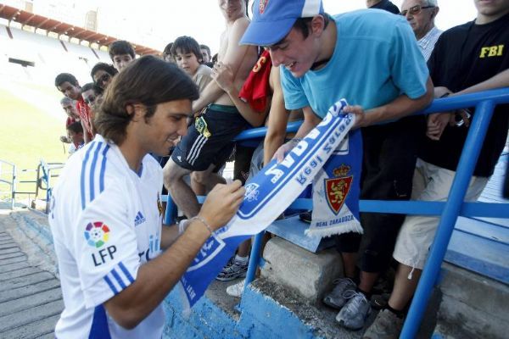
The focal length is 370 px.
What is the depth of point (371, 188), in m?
1.377
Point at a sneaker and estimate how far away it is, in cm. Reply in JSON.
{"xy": [354, 311], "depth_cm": 133.8}
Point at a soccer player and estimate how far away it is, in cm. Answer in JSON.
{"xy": [127, 208], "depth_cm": 101.4}
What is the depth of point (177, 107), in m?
1.167
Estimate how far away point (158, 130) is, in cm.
115.8
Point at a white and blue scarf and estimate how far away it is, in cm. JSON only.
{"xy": [272, 197], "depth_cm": 113.8}
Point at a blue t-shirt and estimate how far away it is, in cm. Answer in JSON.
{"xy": [361, 65], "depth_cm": 121.0}
